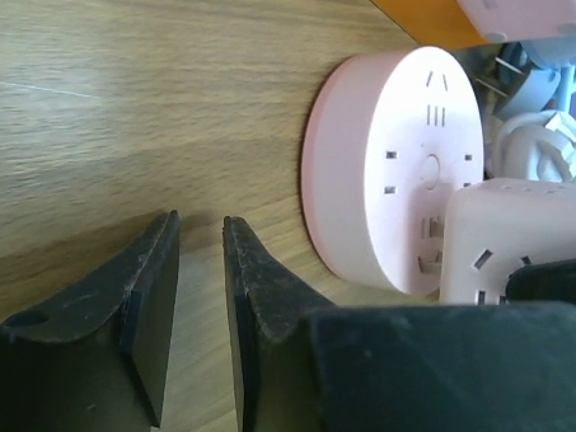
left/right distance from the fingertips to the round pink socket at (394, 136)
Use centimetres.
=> right by 6.9 centimetres
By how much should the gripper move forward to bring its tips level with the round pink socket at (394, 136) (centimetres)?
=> 4.0 centimetres
